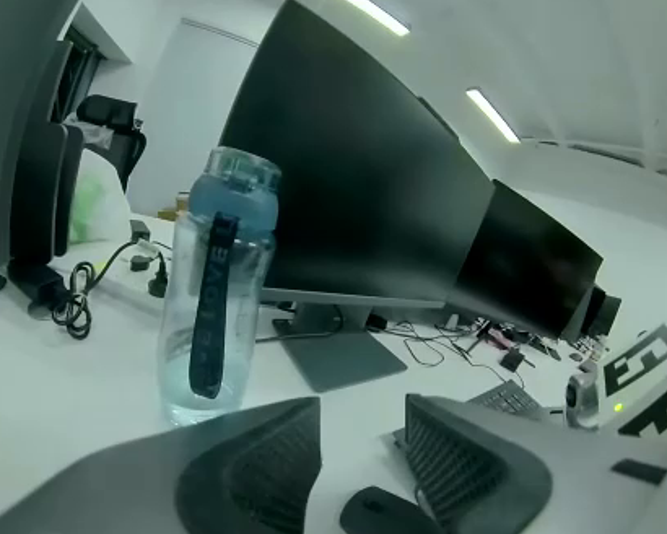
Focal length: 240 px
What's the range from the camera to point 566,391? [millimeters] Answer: About 114 millimeters from the camera.
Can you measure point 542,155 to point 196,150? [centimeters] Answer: Somewhere around 508.9 centimeters.
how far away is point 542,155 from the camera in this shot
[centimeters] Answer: It's 319.6 centimeters away.
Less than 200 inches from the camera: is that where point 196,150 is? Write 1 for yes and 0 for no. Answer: 1
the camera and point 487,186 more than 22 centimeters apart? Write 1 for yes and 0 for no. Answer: 1
